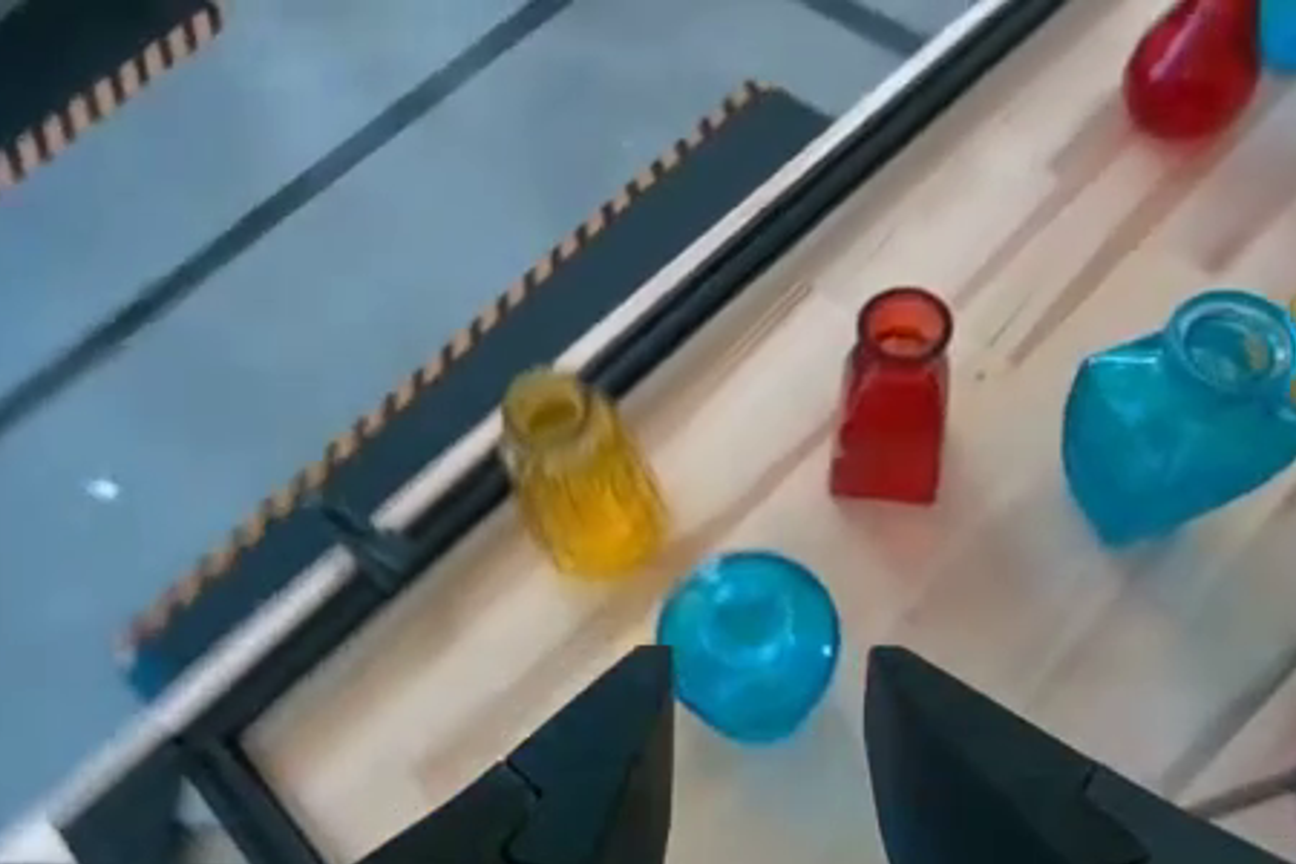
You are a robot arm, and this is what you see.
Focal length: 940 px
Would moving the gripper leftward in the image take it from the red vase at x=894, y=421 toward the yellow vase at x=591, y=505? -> Yes.
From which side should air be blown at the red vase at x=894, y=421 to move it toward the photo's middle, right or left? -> Right.
